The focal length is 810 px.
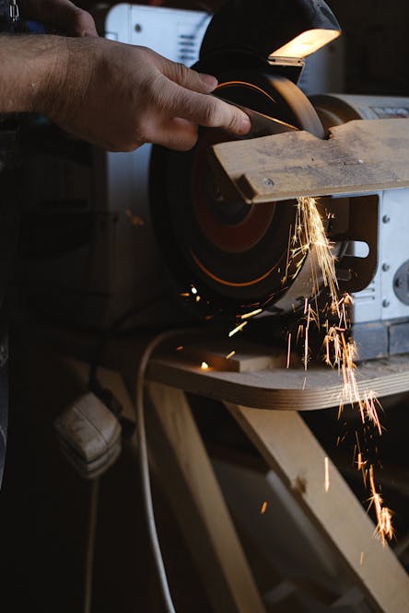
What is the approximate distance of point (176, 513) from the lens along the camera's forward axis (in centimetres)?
132

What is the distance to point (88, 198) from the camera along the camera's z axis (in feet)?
4.32

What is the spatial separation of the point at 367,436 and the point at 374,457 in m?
0.07

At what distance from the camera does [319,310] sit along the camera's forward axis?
41.0 inches

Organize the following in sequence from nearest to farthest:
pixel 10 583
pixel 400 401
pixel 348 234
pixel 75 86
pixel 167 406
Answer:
pixel 75 86 < pixel 348 234 < pixel 167 406 < pixel 400 401 < pixel 10 583

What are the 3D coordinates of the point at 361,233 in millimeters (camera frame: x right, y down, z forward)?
(195, -91, 1006)

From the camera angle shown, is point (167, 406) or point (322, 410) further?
point (322, 410)

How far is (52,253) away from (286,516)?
632 mm

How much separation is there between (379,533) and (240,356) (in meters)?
0.32

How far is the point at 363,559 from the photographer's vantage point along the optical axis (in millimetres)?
1094

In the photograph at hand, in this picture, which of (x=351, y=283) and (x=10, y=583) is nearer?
(x=351, y=283)

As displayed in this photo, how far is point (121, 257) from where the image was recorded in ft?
4.27

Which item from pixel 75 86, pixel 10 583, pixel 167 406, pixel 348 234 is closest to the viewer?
pixel 75 86

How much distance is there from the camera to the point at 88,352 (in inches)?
51.0

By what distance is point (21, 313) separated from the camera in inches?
60.5

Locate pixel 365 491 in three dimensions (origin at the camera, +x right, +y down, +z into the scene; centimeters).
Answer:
(30, 35, 154)

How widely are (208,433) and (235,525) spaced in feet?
0.67

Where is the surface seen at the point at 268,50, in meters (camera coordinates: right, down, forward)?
(0.08, -0.31, 0.98)

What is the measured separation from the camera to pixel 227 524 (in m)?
1.31

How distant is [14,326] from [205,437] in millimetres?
451

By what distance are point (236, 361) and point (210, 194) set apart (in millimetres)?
235

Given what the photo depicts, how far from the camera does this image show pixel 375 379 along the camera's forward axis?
3.21ft

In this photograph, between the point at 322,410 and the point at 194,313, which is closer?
the point at 194,313
